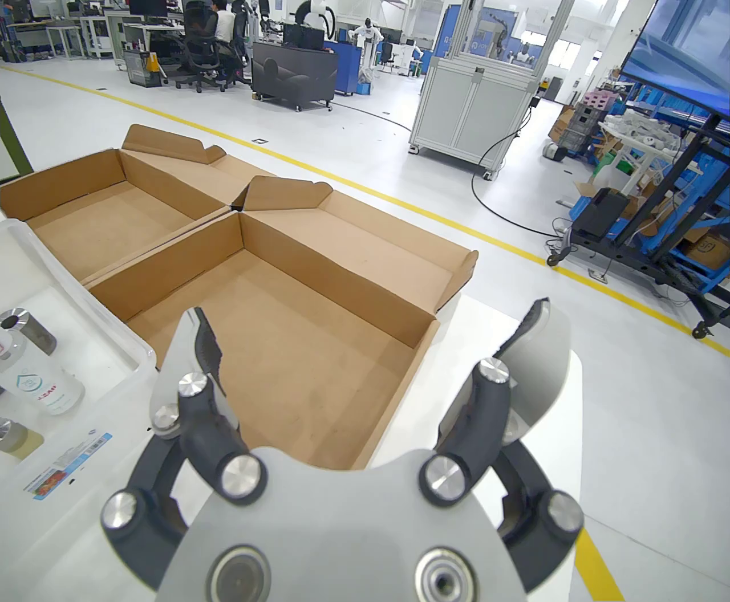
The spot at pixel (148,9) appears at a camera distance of two hundred ninety-one centimetres.
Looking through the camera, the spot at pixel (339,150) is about two hundred fifty-five centimetres away.
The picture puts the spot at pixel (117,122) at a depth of two hundred twenty-nine centimetres.
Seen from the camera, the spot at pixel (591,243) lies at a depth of one hundred sixty-five centimetres.
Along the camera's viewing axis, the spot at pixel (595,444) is ninety centimetres out.
